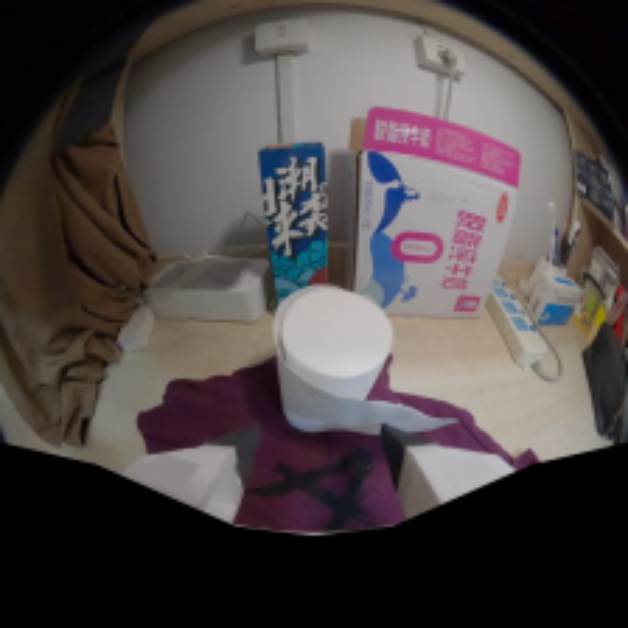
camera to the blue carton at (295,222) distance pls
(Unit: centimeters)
Around 25.8 cm.
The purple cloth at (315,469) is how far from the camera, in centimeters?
Around 18.4 cm.
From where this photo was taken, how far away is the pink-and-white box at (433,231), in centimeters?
Around 25.7 cm.
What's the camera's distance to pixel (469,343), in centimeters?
Around 30.2 cm.
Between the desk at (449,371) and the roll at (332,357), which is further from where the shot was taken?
The desk.
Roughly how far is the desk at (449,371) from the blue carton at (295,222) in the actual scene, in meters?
Around 0.258 m.
